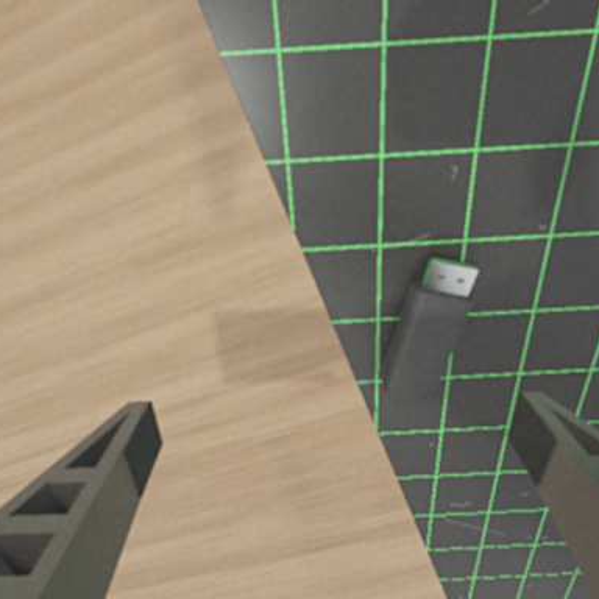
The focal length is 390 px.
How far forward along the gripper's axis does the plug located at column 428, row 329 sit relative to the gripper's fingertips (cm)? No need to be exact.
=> about 3 cm
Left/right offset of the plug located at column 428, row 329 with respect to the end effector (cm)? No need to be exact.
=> right: 3 cm
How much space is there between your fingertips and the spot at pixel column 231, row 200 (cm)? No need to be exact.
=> about 7 cm
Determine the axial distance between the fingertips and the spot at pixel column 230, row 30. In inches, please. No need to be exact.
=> about 2 in
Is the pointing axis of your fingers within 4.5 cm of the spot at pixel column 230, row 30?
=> nope
